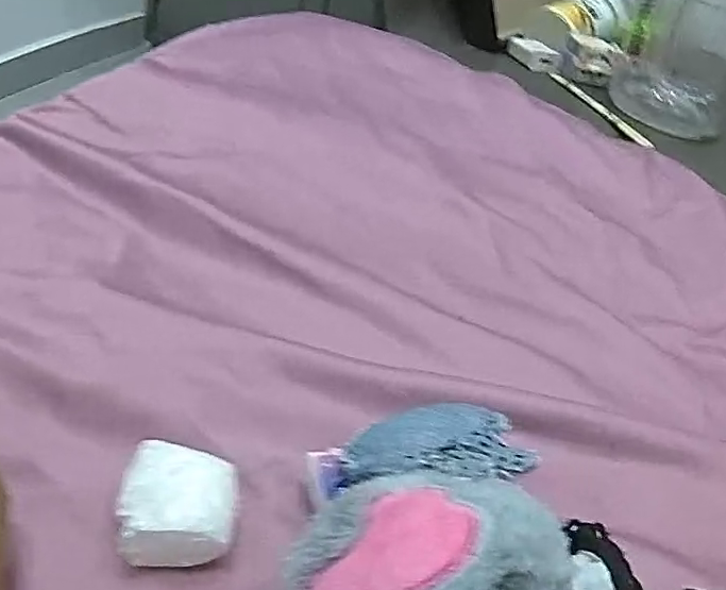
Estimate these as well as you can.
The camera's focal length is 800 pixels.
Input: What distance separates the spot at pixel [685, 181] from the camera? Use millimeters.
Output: 535
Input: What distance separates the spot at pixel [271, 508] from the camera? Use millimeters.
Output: 297
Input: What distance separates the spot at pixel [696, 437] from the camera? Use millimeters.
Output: 347
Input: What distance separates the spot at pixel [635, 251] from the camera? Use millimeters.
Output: 470
